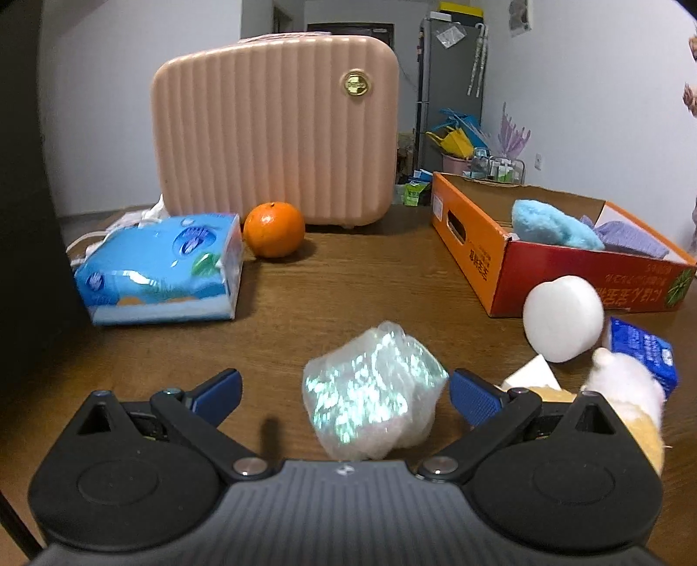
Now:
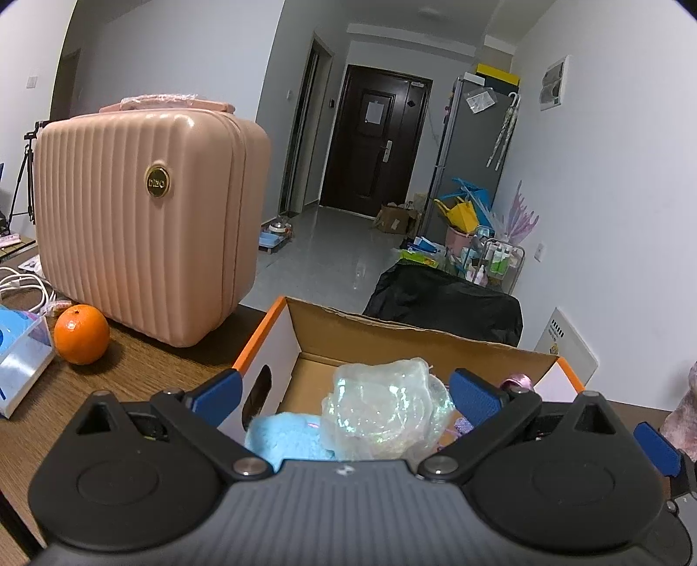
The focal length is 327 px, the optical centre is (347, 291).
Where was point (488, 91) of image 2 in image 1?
[455, 25]
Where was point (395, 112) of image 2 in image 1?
hidden
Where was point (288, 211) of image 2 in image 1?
hidden
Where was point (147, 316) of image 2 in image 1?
[337, 202]
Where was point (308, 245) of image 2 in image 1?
hidden
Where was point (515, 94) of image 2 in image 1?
[482, 24]
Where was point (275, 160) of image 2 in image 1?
hidden
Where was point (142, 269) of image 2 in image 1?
[336, 159]
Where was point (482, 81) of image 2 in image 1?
[448, 17]
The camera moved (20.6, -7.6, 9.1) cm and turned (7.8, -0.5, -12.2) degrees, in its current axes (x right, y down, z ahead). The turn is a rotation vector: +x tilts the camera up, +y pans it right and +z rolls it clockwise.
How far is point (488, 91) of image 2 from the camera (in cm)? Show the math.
Same point in image 1: (455, 25)
Lens distortion: too large to triangulate
Depth ≈ 212.0 cm
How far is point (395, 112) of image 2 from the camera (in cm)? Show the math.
Same point in image 1: hidden, so can't triangulate
Depth ≈ 387.7 cm
